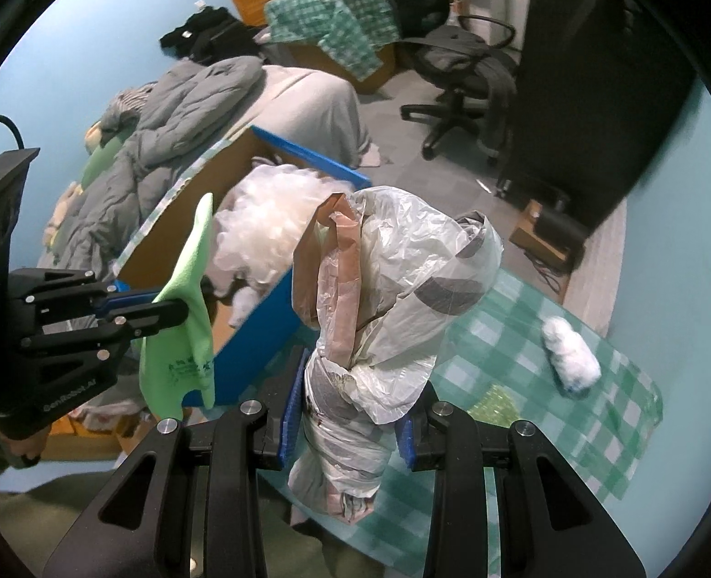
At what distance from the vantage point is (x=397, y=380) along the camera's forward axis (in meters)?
0.080

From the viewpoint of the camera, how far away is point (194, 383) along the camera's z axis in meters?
0.186

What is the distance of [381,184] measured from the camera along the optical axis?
4.161 feet

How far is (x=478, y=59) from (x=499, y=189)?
60.0cm

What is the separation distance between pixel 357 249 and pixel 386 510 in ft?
1.068

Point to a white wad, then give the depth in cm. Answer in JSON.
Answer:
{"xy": [570, 354], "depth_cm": 23.8}

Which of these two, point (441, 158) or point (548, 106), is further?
point (441, 158)

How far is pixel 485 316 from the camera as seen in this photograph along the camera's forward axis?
1.017 feet

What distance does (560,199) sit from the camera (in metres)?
0.833

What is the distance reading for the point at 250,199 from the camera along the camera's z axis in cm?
27.3

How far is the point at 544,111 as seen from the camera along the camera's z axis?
1.951 ft

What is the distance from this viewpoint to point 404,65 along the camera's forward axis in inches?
61.16

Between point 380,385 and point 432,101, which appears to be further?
point 432,101

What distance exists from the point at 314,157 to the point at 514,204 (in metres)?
1.155

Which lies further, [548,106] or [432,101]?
[432,101]

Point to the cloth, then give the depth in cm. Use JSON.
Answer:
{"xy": [194, 309], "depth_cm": 16.0}

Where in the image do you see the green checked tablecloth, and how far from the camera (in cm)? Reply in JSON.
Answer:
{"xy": [517, 318], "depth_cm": 30.0}

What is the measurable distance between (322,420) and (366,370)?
0.095ft

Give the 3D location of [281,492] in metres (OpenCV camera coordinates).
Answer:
(-0.091, 0.257, 0.278)

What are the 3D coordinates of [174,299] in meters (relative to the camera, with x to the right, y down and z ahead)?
(-0.113, 0.007, 0.151)
